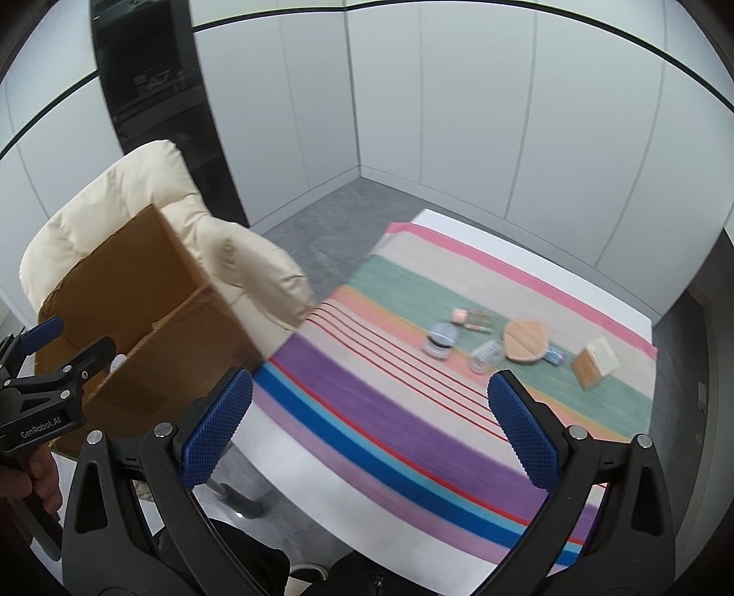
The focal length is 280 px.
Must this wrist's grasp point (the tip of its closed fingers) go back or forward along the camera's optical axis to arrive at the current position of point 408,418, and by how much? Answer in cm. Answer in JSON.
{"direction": "forward", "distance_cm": 17.3}

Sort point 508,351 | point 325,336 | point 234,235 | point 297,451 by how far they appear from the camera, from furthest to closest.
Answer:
point 234,235, point 325,336, point 508,351, point 297,451

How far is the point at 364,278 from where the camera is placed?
44.6 centimetres

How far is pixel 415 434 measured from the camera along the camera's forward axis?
288mm

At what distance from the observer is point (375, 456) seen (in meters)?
0.27

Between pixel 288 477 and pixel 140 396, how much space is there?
0.18 metres

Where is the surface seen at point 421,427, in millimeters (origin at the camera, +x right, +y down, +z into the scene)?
(61, 158, 293)

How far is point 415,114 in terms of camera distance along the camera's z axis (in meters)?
1.09

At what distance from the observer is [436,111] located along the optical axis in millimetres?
1015

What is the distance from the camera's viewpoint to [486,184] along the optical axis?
3.579 ft

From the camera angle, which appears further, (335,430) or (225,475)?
(225,475)

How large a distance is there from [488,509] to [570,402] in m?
0.18

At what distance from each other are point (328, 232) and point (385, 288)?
0.91 meters

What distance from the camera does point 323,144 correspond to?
50.80 inches

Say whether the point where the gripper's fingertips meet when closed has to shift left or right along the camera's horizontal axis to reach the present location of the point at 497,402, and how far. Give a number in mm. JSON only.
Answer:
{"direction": "right", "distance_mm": 49}

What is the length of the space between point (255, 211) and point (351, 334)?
1.06 metres

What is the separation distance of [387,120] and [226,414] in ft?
4.73

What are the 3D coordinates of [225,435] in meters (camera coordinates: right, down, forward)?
(-0.050, 0.051, 0.080)

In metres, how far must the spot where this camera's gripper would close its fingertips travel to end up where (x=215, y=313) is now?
0.20

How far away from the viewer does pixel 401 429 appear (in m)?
0.29

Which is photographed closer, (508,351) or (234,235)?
(508,351)

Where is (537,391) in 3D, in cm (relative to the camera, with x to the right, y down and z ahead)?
(22.0, 13.3, 30.2)

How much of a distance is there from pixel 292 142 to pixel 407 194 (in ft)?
2.15

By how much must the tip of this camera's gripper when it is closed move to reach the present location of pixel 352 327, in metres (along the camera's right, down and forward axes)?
(-0.023, 0.016, 0.261)

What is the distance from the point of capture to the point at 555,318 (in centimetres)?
37.0

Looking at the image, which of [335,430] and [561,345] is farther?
[561,345]

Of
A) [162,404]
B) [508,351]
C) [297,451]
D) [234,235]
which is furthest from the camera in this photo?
[234,235]
